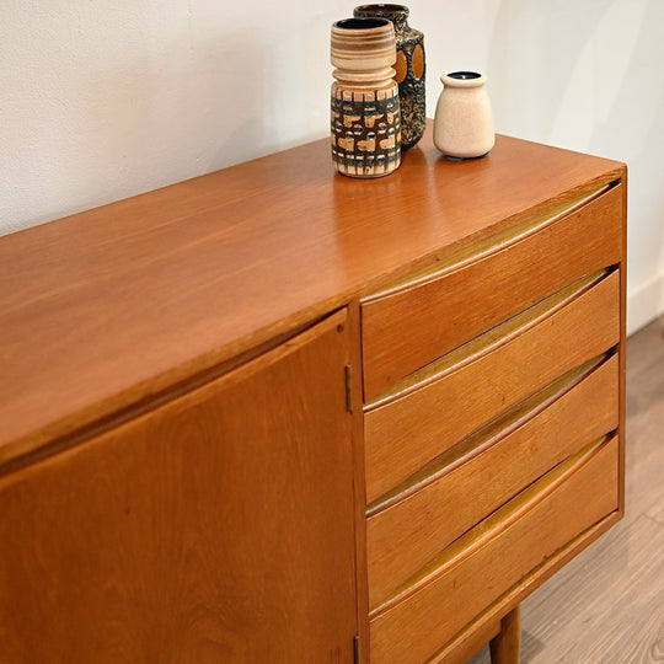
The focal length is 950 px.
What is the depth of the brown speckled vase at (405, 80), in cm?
141.3
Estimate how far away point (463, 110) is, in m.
1.406
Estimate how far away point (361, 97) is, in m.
1.326
